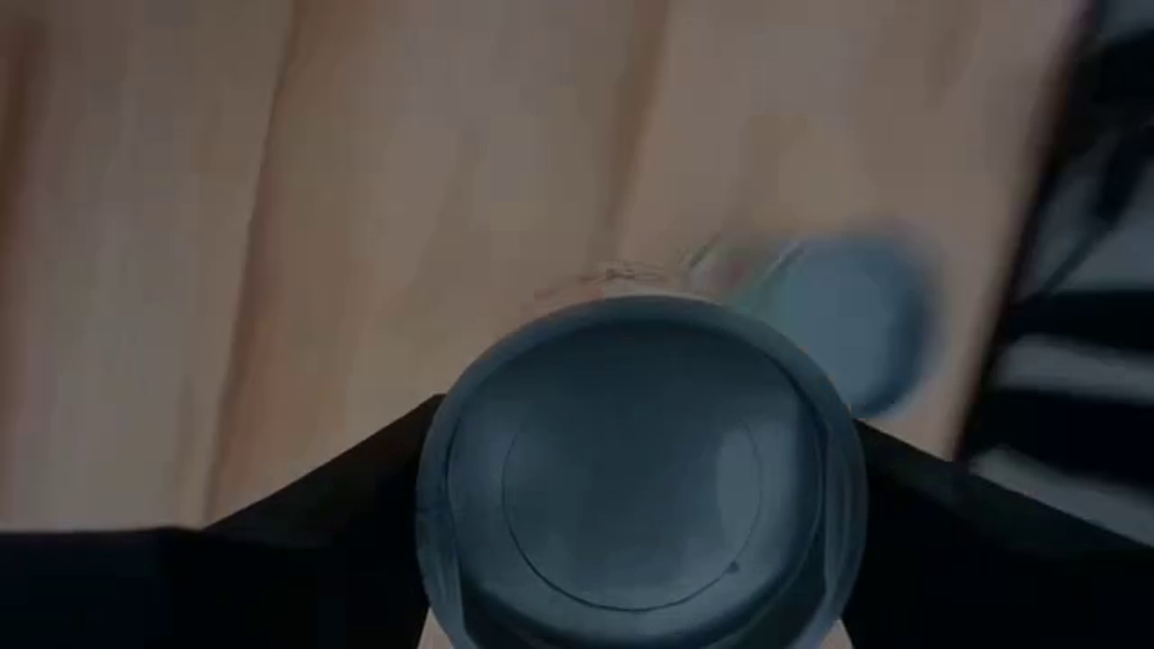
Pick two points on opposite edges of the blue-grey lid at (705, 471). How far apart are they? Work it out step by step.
True size ≈ 6.1 cm
Edge pixels: (420, 473), (862, 471)
Size in pixels = √((862 − 420)² + (473 − 471)²) = 442 px
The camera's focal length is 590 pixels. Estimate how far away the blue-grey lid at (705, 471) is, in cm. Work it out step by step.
Depth = focal length × true size / size in pixels = 590 × 6.1 / 442 = 8.1 cm
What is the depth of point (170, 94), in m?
0.190
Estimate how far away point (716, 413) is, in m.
0.081
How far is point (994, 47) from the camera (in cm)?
25.7
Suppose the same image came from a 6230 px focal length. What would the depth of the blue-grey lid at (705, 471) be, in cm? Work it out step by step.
Depth = focal length × true size / size in pixels = 6230 × 6.1 / 442 = 86.0 cm
